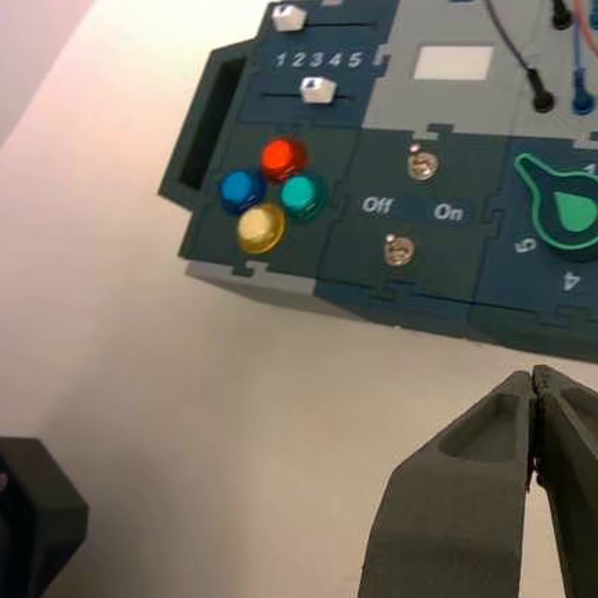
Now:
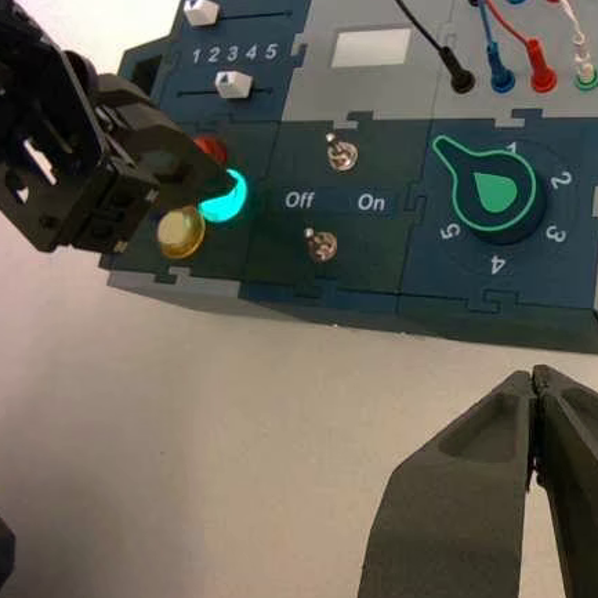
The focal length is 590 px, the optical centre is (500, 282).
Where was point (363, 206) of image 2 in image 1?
[440, 215]
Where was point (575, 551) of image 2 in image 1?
on the gripper
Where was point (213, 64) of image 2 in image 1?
[297, 68]
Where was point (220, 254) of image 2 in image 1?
[297, 252]
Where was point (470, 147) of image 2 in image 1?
[552, 166]
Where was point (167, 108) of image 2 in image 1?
[251, 108]
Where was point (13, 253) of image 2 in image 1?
[84, 234]
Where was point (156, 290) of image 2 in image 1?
[233, 282]
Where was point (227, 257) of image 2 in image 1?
[303, 255]
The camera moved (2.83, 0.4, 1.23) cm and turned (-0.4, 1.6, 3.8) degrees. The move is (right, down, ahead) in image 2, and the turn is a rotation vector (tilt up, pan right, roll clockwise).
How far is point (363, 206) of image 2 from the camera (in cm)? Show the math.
In image 1: (440, 215)
Lens distortion: small
Corrected for the turn = (440, 215) rotated by (0.4, -1.6, -3.8) degrees = (419, 215)
Disparity in x = 419 − 363 = 56 px
Pixels from centre = 419 − 500 = -81 px
Depth = (focal length × move right − pixels from centre × move ahead) / disparity = (590 × 2.83 − (-81) × 1.23) / 56 = (1669.7 − (-99.63)) / 56 = 1769.33 / 56 = 31.6 cm
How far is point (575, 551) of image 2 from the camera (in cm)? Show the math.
In image 1: it moves with the camera, so can't triangulate
Depth by eye ≈ 10.7 cm
